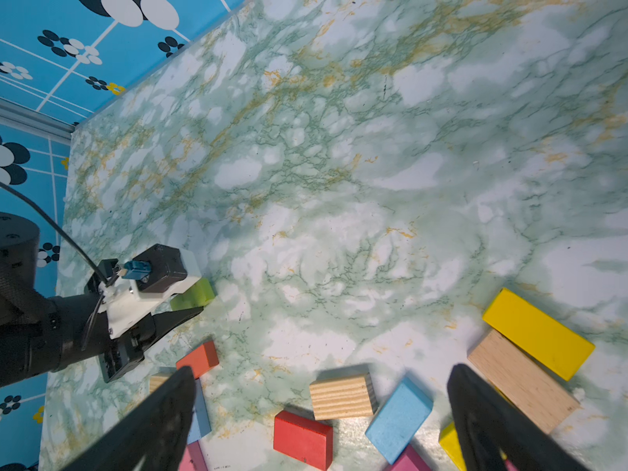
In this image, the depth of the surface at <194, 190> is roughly 38 cm.
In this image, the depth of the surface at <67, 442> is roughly 45 cm.
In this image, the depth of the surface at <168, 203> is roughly 40 cm.
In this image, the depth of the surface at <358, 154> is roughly 27 cm.
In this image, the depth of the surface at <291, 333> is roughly 28 cm.
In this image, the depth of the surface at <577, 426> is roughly 18 cm.
